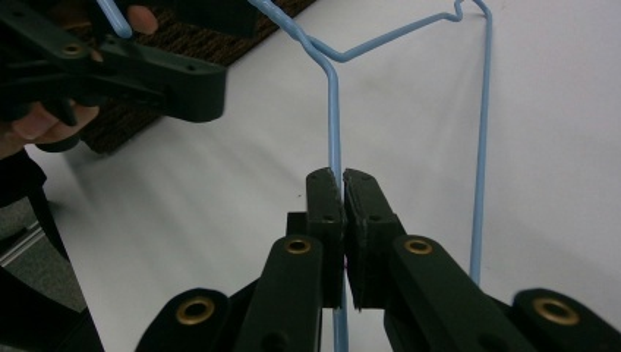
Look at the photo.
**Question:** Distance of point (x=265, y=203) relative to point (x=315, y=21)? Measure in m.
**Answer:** 0.209 meters

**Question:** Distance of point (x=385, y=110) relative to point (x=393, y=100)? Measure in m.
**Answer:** 0.012 meters

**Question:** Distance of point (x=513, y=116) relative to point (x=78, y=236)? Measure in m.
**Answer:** 0.337 meters

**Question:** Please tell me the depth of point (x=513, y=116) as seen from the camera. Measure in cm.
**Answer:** 21.7 centimeters

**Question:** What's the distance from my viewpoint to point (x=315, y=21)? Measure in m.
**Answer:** 0.329 meters

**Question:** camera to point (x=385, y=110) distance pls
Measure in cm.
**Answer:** 24.6 centimeters

